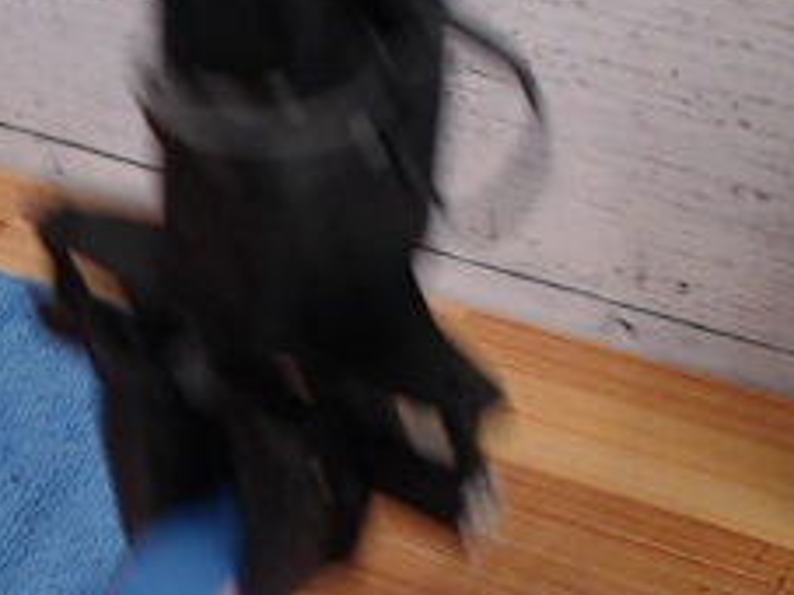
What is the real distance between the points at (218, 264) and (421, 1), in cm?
5.6
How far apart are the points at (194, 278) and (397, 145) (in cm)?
4.2
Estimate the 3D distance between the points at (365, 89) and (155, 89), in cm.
3.5
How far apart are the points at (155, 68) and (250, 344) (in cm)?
5.0
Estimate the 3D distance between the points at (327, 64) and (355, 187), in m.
0.03
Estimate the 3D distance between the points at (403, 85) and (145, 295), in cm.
6.0
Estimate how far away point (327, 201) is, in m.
0.36
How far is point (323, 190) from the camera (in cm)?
35.6
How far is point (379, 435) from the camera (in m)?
0.38
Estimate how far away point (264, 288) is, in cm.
36.3
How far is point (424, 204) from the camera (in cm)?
38.4
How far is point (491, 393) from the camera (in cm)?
36.1
